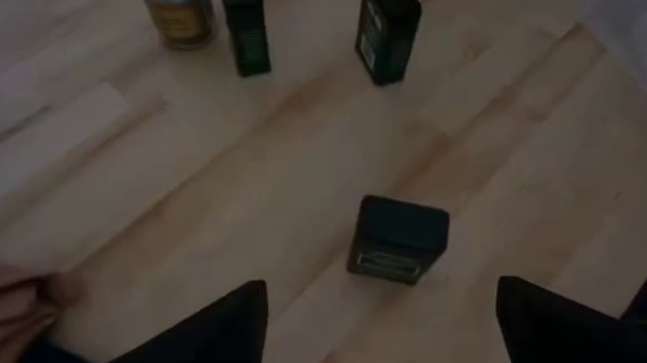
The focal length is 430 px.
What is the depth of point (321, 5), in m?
0.453
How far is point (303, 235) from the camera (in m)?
0.350
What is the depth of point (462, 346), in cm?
32.4
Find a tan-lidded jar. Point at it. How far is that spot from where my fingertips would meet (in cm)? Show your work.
Where the fingertips would meet: pixel (384, 294), depth ≈ 11.0 cm
Tan-lidded jar: pixel (193, 29), depth ≈ 39.7 cm
Forward = object depth − fingertip depth = 39.7 − 11.0 = 28.7 cm
Right of the fingertips ≈ -15.2 cm
Down from the fingertips ≈ -19.7 cm
Total distance = √(forward² + right² + down²) = √(28.7² + (-15.2)² + (-19.7)²) = 38.0 cm
